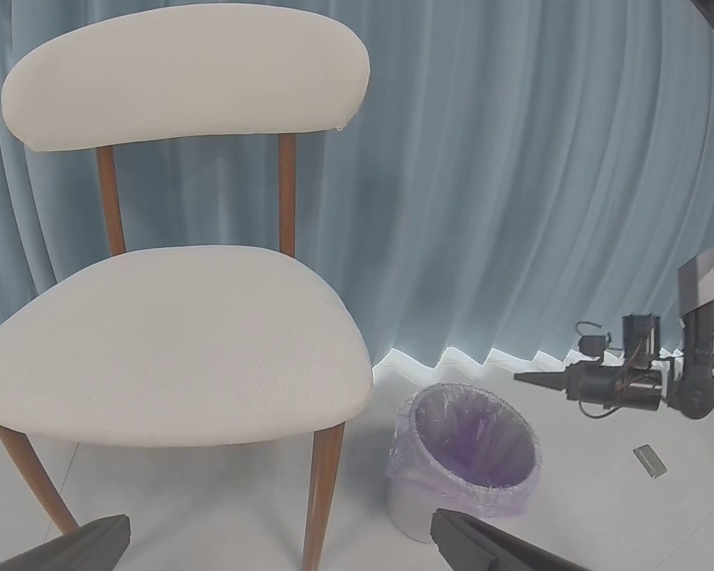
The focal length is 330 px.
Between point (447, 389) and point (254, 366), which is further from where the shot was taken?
point (447, 389)

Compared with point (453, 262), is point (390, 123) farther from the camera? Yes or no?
no

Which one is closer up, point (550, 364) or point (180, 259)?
point (180, 259)

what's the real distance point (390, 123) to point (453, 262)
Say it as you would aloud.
thirty-seven centimetres

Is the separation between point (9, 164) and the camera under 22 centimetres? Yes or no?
no

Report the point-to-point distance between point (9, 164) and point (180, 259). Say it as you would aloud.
forty-five centimetres

